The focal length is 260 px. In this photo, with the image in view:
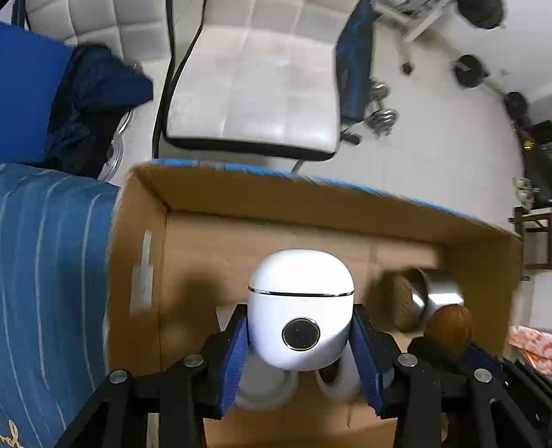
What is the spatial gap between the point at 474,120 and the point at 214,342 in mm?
2219

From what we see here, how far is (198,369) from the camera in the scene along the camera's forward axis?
0.07 m

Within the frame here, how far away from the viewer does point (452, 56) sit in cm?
151.5

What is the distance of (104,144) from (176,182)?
1.627ft

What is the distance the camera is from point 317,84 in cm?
64.2

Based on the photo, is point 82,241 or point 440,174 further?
point 440,174

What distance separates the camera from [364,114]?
1062 millimetres

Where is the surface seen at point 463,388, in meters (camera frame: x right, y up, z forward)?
(0.057, -0.050, 0.053)

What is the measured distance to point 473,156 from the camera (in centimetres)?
138.6

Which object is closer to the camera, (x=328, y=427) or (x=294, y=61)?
(x=328, y=427)

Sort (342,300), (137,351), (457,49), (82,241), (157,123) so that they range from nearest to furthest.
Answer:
(342,300) < (137,351) < (82,241) < (157,123) < (457,49)

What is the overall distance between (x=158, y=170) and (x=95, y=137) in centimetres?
50.9

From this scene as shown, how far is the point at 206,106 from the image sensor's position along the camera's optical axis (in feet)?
1.87

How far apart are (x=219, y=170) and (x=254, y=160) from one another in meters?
0.89

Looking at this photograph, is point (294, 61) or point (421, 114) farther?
point (421, 114)

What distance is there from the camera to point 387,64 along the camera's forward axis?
1276 mm

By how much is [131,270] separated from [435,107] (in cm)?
180.1

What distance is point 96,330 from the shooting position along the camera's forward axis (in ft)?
0.66

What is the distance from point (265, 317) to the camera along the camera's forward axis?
9.7 centimetres

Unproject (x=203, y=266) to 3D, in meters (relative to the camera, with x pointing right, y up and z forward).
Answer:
(-0.066, -0.038, 0.228)

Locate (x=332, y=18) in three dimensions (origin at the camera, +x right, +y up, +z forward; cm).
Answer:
(14.5, 59.5, 56.7)

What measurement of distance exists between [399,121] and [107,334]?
4.869 ft

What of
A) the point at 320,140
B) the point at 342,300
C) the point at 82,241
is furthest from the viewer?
the point at 320,140
